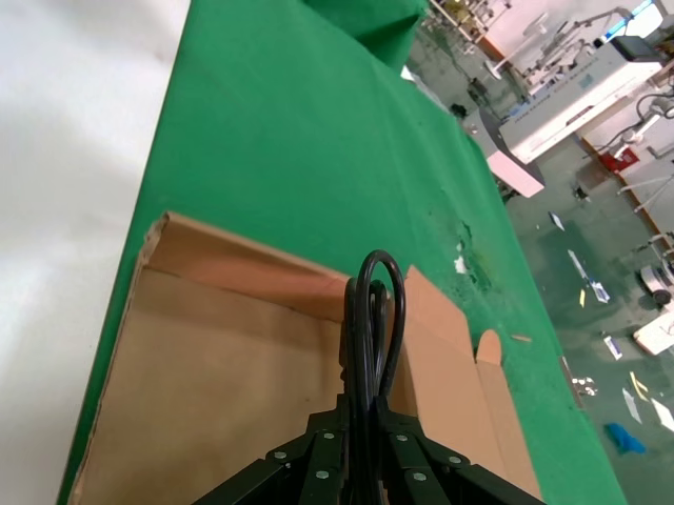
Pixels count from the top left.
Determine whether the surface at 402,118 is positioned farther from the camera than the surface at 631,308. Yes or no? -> No
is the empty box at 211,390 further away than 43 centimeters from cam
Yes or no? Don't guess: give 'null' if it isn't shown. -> No
